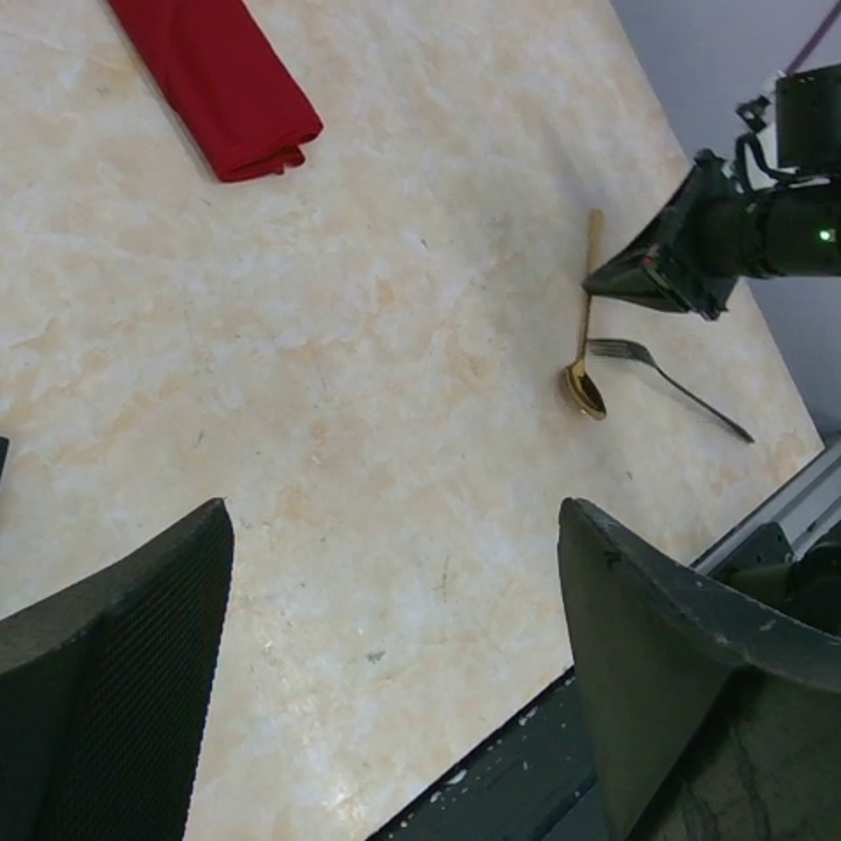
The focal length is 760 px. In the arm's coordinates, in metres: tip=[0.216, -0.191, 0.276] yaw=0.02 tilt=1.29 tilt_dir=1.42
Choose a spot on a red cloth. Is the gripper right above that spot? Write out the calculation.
Red cloth: at (232, 91)
Spot straight below the gripper: (113, 635)
Error right in the picture ≈ 0.021 m
Error up in the picture ≈ 0.324 m
Picture right, in the arm's axes = (cos(yaw), sin(yaw)) = (cos(0.02), sin(0.02)) = (1.000, 0.020)
Picture up, in the arm's axes = (-sin(yaw), cos(yaw)) = (-0.020, 1.000)
Move = error right * picture right + error up * picture up = 0.021 * (1.000, 0.020) + 0.324 * (-0.020, 1.000) = (0.015, 0.324) m
Target = tip + move = (0.216, -0.191) + (0.015, 0.324) = (0.231, 0.133) m
Distance to move = sqrt(0.015^2 + 0.324^2) = 0.324 m
Lined up (within 0.02 m)? 0.324 >= 0.02, so no
